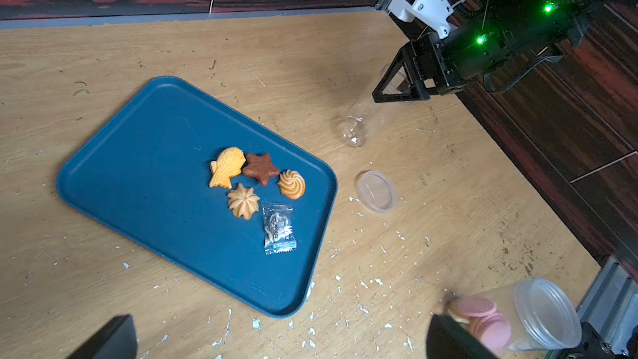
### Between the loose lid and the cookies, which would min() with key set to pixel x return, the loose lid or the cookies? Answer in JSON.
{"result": "the cookies"}

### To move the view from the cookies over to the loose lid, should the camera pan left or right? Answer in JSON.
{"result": "right"}

